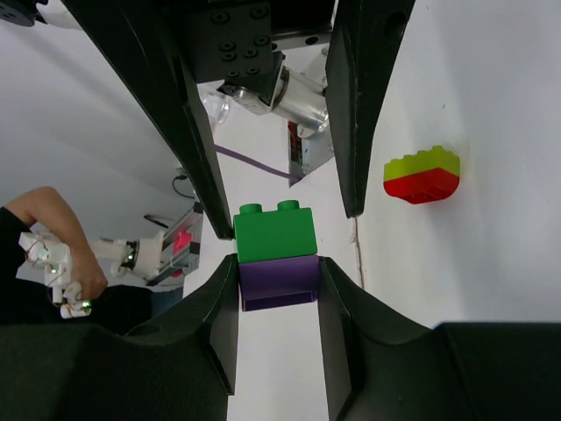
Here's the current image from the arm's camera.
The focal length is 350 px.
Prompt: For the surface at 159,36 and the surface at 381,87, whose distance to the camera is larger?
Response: surface at 381,87

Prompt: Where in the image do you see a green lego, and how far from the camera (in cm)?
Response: 273,231, 13.5 centimetres

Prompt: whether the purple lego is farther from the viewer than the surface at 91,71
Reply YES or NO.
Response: NO.

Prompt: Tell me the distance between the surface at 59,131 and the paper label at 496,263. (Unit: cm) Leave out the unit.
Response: Paper label not visible.

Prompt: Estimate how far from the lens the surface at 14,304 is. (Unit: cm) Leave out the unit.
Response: 83.4

